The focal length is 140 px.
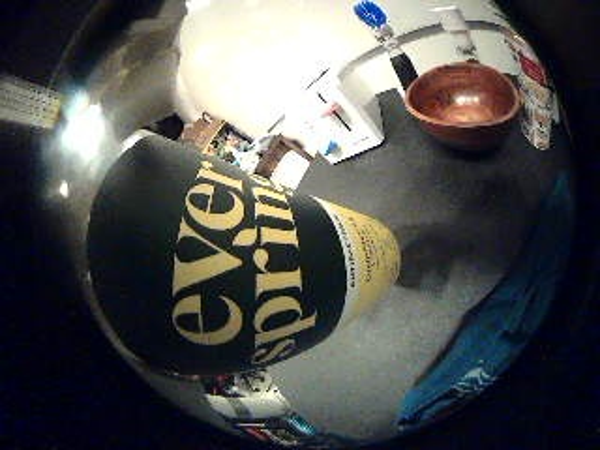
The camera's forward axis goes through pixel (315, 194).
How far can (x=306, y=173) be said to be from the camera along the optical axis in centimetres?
49.3

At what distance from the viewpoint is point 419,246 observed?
0.507 ft

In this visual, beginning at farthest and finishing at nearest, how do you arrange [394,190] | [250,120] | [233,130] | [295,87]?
[233,130] > [250,120] > [295,87] > [394,190]

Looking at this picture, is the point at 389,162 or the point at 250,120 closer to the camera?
the point at 389,162

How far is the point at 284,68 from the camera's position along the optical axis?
528 mm

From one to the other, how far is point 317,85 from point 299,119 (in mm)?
88

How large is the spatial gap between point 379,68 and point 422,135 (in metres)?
0.346

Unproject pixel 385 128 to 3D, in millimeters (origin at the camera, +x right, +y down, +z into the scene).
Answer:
(160, -155, 315)

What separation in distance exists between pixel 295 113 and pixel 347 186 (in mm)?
200

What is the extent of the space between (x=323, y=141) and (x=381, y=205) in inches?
7.83

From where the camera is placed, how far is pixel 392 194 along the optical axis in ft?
0.734

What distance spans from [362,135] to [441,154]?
0.533ft

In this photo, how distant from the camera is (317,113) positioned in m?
0.267

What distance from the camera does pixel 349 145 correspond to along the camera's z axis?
318mm

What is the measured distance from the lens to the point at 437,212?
0.512 feet

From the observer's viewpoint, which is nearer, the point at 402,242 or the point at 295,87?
the point at 402,242

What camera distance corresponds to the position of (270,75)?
1.954 ft

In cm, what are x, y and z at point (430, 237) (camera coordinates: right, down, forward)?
(14.3, 6.2, 14.9)

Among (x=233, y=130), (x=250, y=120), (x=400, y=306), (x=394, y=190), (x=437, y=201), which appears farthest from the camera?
(x=233, y=130)

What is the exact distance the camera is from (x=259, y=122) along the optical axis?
43.61 inches

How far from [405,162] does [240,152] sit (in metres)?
1.034

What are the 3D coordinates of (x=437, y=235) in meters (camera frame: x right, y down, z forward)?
(0.151, 0.059, 0.143)

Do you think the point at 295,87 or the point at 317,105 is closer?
the point at 317,105
